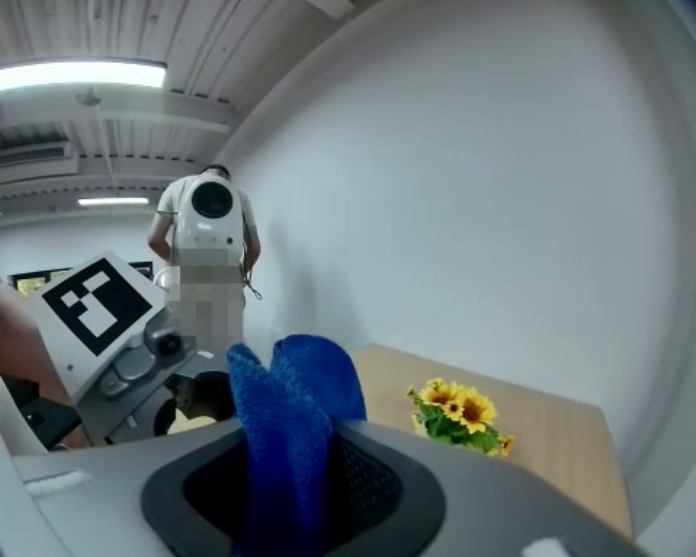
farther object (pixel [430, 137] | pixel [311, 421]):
pixel [430, 137]
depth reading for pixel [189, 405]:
118 mm
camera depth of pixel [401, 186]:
915 mm
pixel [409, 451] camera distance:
63 mm
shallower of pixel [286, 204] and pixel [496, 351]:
pixel [496, 351]
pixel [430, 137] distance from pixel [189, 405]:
1061 mm
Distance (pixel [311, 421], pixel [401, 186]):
977 mm
